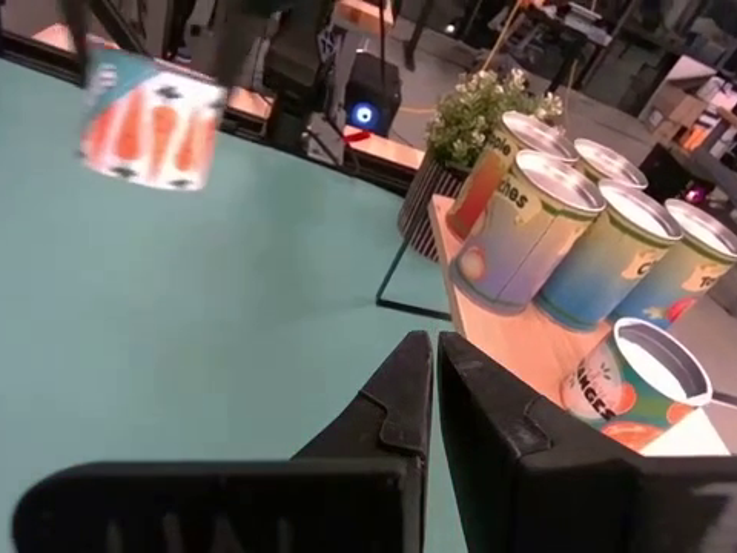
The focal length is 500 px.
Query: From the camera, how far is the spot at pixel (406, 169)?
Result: 76.8 centimetres from the camera.
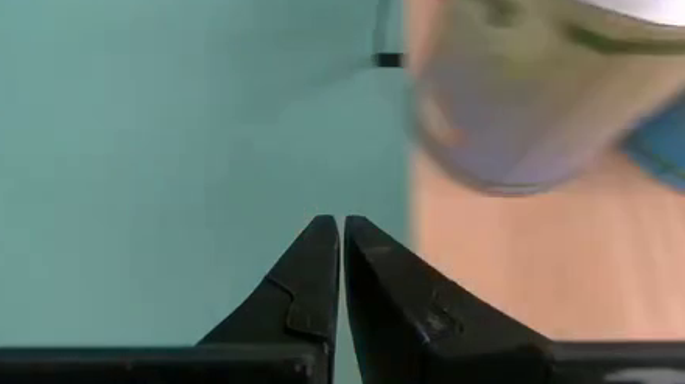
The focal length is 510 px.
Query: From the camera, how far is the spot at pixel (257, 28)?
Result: 37.6 centimetres from the camera.
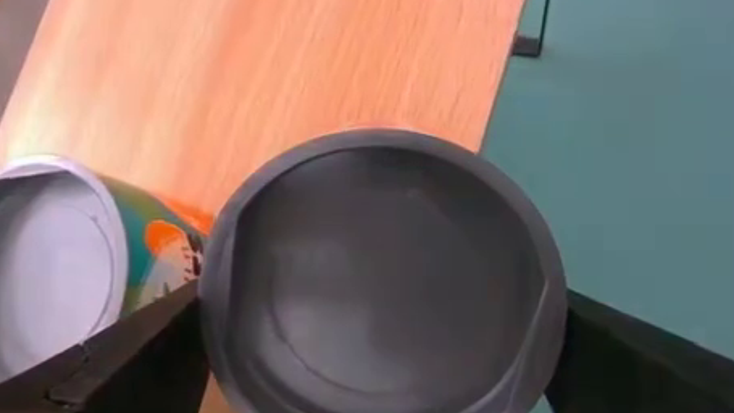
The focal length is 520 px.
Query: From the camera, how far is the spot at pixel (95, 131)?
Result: 19.2 centimetres from the camera.
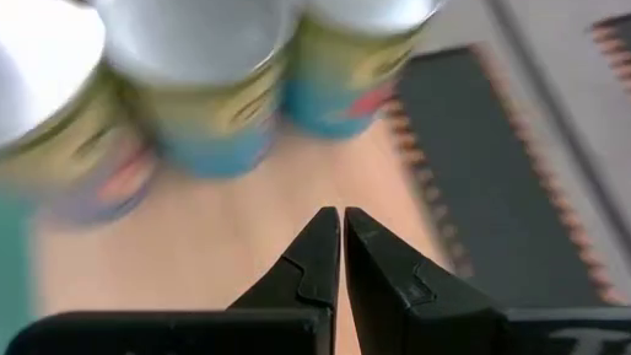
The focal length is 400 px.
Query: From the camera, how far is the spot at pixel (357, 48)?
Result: 15.2 centimetres from the camera.
